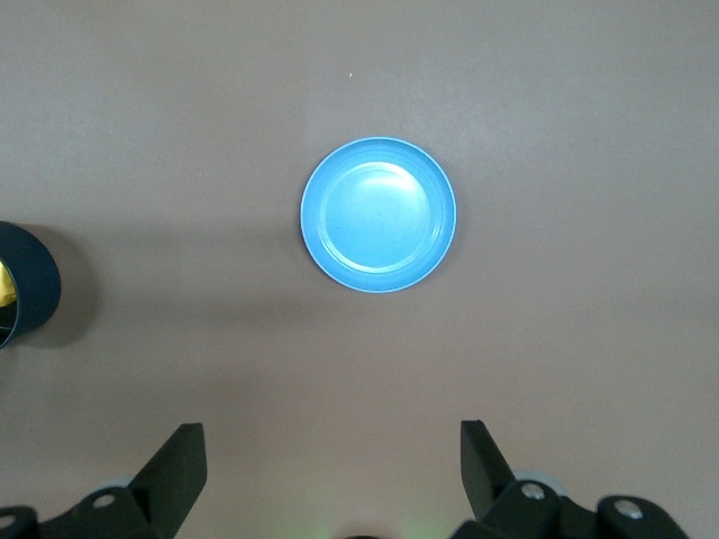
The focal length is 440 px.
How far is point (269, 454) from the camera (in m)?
0.643
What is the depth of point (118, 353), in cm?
61.2
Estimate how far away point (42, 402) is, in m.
0.627
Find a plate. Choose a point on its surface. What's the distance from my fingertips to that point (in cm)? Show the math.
Where the fingertips would meet: pixel (333, 429), depth ≈ 16.4 cm
Plate: pixel (378, 212), depth ≈ 56.9 cm
Forward = object depth - fingertip depth = 56.9 - 16.4 = 40.5 cm
Right of the fingertips ≈ 3.2 cm
Down from the fingertips ≈ -13.6 cm
Total distance = sqrt(forward^2 + right^2 + down^2) = sqrt(40.5^2 + 3.2^2 + (-13.6)^2) = 42.8 cm
